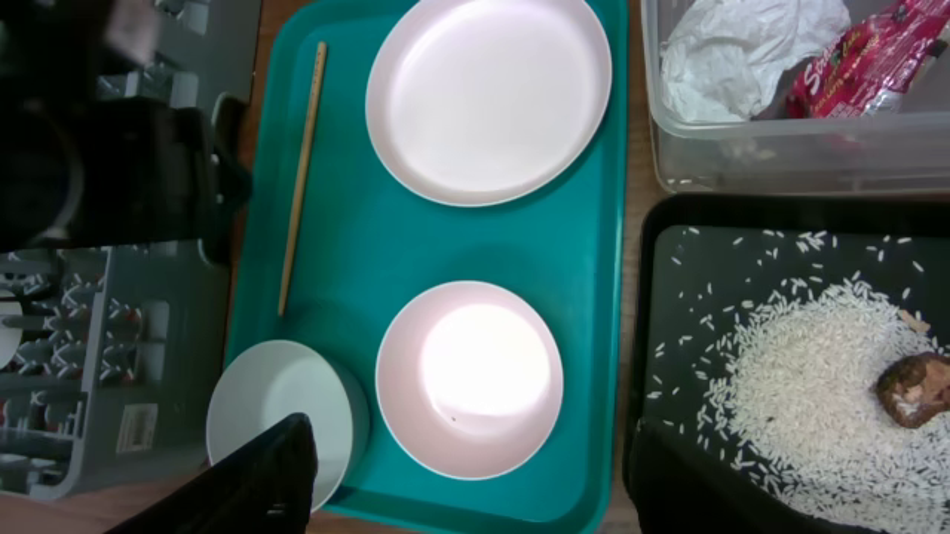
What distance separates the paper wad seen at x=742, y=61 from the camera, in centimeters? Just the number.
28.1
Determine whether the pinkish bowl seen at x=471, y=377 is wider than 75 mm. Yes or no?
yes
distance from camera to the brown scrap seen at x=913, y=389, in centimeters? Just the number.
25.0
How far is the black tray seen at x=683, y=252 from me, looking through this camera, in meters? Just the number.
0.313
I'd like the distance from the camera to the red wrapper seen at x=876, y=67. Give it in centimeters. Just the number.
28.1
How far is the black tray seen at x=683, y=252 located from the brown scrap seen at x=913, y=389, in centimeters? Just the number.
13.4
